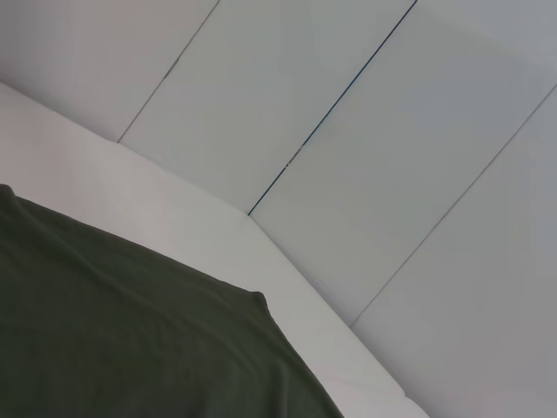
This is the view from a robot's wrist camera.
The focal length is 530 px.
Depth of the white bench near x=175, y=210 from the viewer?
approximately 0.914 meters
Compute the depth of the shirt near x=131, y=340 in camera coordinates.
approximately 0.459 meters
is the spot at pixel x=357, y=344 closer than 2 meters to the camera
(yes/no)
yes
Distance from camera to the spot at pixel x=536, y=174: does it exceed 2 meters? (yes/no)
no
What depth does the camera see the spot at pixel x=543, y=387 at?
approximately 0.851 meters
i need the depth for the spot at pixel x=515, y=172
approximately 0.994 meters
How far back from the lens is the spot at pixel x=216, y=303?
approximately 0.663 meters
